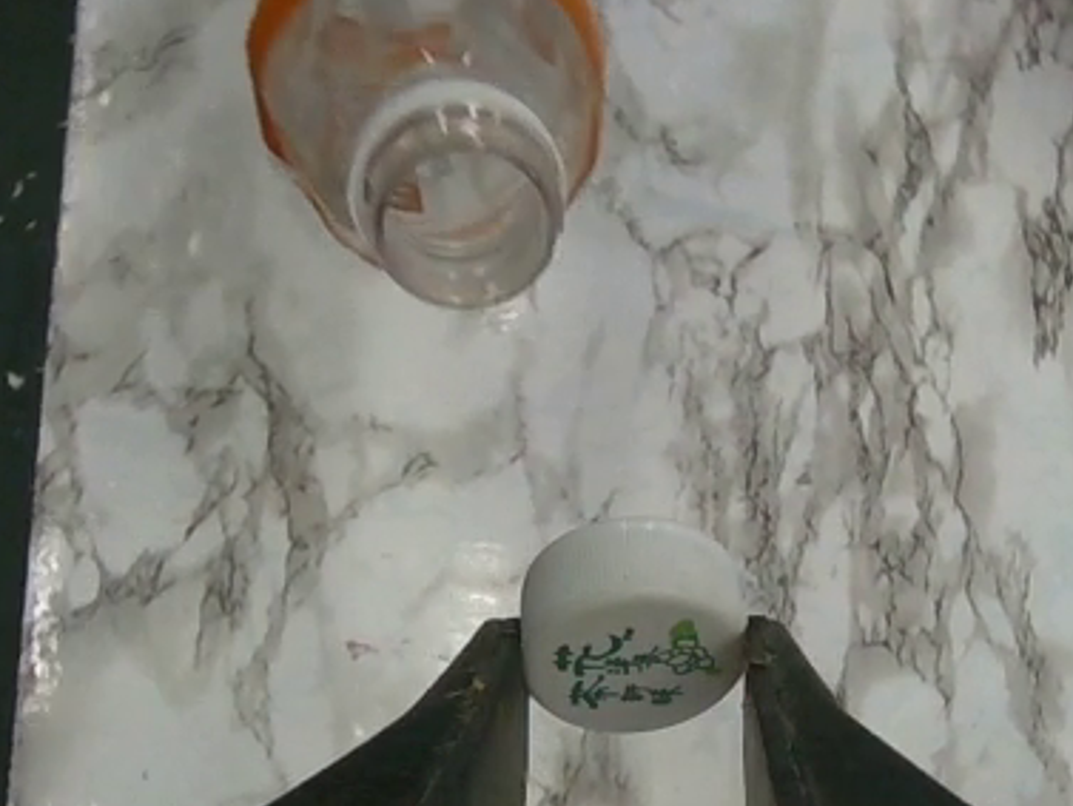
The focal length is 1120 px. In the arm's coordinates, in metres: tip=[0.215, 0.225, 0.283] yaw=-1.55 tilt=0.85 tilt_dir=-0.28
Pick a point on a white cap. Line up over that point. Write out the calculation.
White cap: at (630, 602)
Going straight down, the gripper lands at: (639, 649)
Error right in the image ≈ -0.005 m
Error up in the image ≈ 0.008 m
Image right, in the arm's axes = (cos(yaw), sin(yaw)) = (cos(-1.55), sin(-1.55)) = (0.021, -1.000)
Image up, in the arm's axes = (-sin(yaw), cos(yaw)) = (1.000, 0.021)
Move = error right × image right + error up × image up = -0.005 × (0.021, -1.000) + 0.008 × (1.000, 0.021) = (0.008, 0.005) m
New position = tip + move = (0.215, 0.225) + (0.008, 0.005) = (0.223, 0.230) m
Distance to move = √(0.008² + 0.005²) = 0.009 m
Already lined up (within 0.02 m)? 0.009 < 0.02, so yes
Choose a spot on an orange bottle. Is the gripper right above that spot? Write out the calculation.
Orange bottle: at (422, 38)
Going straight down, the gripper lands at: (639, 649)
Error right in the image ≈ -0.024 m
Error up in the image ≈ 0.086 m
Image right, in the arm's axes = (cos(yaw), sin(yaw)) = (cos(-1.55), sin(-1.55)) = (0.021, -1.000)
Image up, in the arm's axes = (-sin(yaw), cos(yaw)) = (1.000, 0.021)
Move = error right × image right + error up × image up = -0.024 × (0.021, -1.000) + 0.086 × (1.000, 0.021) = (0.085, 0.026) m
New position = tip + move = (0.215, 0.225) + (0.085, 0.026) = (0.300, 0.251) m
Distance to move = √(0.085² + 0.026²) = 0.089 m
Lined up (within 0.02 m)? 0.089 ≥ 0.02, so no
